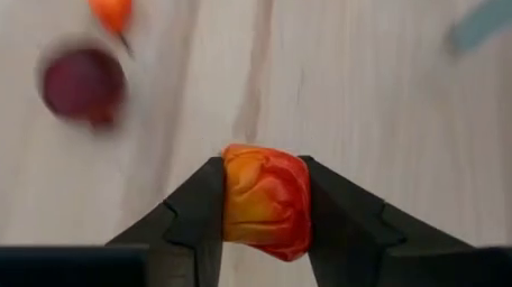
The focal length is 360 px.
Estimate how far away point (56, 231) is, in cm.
21.7
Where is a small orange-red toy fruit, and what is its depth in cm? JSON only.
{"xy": [267, 200], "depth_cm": 8.8}
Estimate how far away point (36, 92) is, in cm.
24.2
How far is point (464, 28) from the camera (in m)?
0.21
